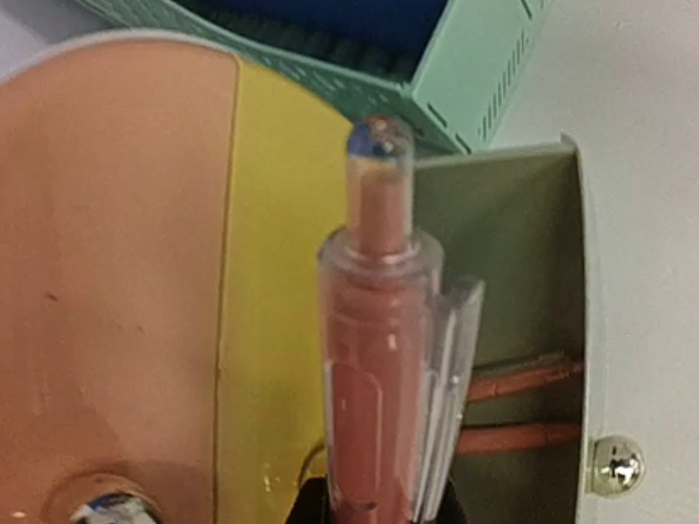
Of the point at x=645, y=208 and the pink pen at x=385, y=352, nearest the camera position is the pink pen at x=385, y=352.
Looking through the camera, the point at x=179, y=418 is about 10.9 centimetres away.
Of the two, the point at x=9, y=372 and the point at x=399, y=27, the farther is the point at x=399, y=27.
